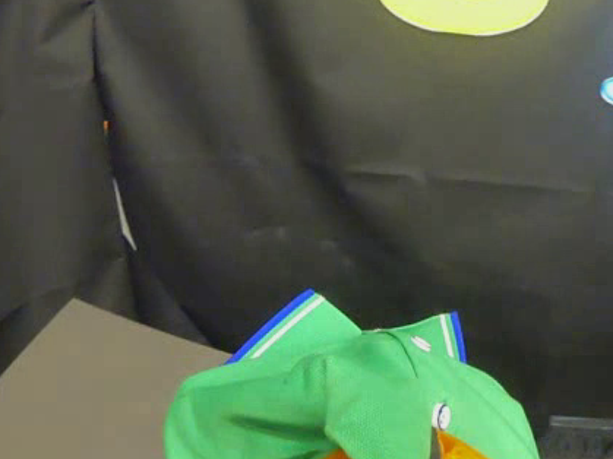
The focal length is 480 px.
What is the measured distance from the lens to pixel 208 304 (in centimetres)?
109.1

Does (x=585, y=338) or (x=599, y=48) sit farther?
(x=585, y=338)

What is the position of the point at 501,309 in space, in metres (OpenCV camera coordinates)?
(0.384, 0.184, 0.888)

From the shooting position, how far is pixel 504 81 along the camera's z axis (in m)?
0.70

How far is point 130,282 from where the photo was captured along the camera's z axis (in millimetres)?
995

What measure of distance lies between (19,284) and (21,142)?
0.28 meters

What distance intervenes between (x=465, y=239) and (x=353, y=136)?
297 mm

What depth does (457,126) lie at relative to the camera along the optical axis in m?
0.76

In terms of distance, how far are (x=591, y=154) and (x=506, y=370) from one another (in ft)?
1.92

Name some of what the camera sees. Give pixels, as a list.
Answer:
- green shirt [321, 402]

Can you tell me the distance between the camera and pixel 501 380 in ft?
3.24

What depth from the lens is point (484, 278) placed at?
87.0cm

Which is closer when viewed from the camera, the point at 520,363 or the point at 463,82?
the point at 463,82

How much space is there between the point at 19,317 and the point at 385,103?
0.80 metres

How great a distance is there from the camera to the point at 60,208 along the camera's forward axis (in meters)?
0.81

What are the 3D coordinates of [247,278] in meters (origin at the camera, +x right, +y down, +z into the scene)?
(-0.129, 0.119, 1.031)

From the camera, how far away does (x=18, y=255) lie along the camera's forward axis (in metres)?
0.76

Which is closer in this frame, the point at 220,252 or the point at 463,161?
the point at 463,161
